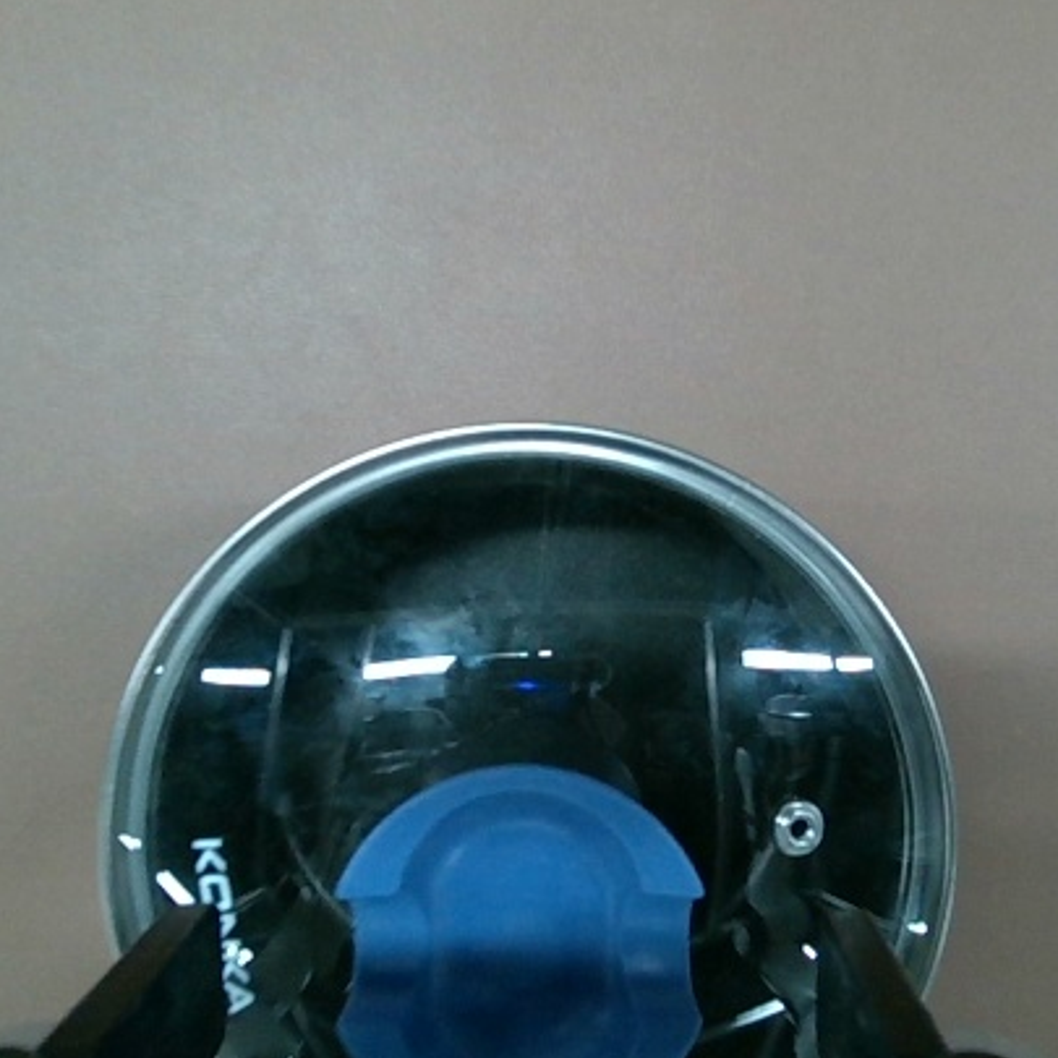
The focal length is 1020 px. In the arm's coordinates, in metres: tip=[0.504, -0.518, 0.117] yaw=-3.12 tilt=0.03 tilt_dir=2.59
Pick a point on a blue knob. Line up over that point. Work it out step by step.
Blue knob: at (515, 952)
Spot straight below the gripper: (524, 927)
Error right in the image ≈ -0.001 m
Error up in the image ≈ 0.000 m
Image right, in the arm's axes = (cos(yaw), sin(yaw)) = (cos(-3.12), sin(-3.12)) = (-1.000, -0.022)
Image up, in the arm's axes = (-sin(yaw), cos(yaw)) = (0.022, -1.000)
Move = error right * image right + error up * image up = -0.001 * (-1.000, -0.022) + 0.000 * (0.022, -1.000) = (0.001, 0.000) m
Target = tip + move = (0.504, -0.518) + (0.001, 0.000) = (0.505, -0.518) m
Distance to move = sqrt(0.001^2 + 0.000^2) = 0.001 m
Already lined up (within 0.02 m)? 0.001 < 0.02, so yes
